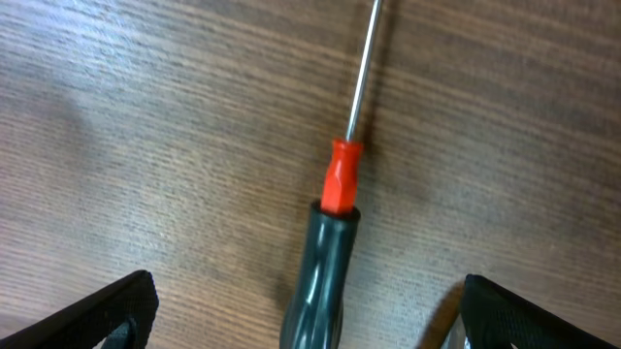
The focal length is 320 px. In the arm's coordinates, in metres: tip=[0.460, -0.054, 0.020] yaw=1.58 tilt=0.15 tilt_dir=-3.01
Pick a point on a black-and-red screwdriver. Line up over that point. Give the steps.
Black-and-red screwdriver: at (313, 316)
Going straight down, the gripper lands at: (308, 263)
Gap right in the picture ≈ 0.002 m
Gap up in the picture ≈ -0.020 m
Picture right, in the arm's axes = (cos(yaw), sin(yaw)) = (cos(1.58), sin(1.58)) = (-0.009, 1.000)
Picture up, in the arm's axes = (-sin(yaw), cos(yaw)) = (-1.000, -0.009)
Move = gap right · picture right + gap up · picture up = 0.002 · (-0.009, 1.000) + (-0.020) · (-1.000, -0.009) = (0.020, 0.002) m
Goal = tip + move = (0.460, -0.054) + (0.020, 0.002) = (0.480, -0.052) m
Distance to move = √(0.020² + 0.002²) = 0.02010 m
Already lined up (within 0.02 m)? 0.02010 ≥ 0.02, so no
